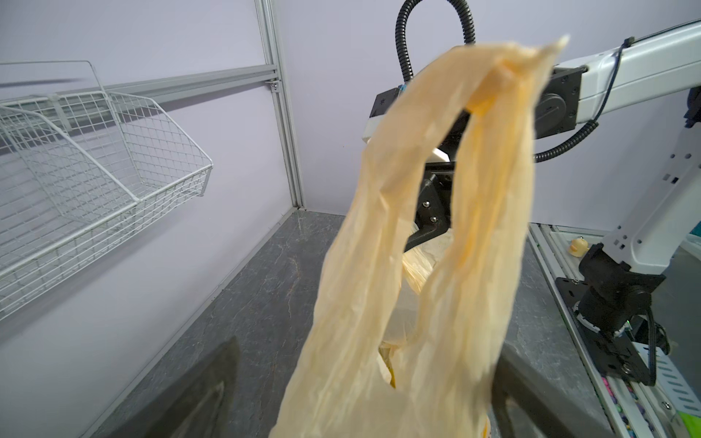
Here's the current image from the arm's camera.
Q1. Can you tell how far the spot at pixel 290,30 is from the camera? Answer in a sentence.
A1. Measured from the camera, the spot at pixel 290,30 is 66.0 cm away.

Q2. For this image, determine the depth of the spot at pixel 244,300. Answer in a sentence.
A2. From where the picture was taken, the spot at pixel 244,300 is about 53.7 cm away.

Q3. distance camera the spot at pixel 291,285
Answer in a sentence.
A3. The distance between the lens and the spot at pixel 291,285 is 56.8 cm.

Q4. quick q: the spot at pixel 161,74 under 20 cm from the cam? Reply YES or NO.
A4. NO.

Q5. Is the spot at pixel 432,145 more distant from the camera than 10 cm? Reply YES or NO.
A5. NO.

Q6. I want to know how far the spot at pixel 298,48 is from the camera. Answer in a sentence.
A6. The z-distance from the camera to the spot at pixel 298,48 is 67.6 cm.

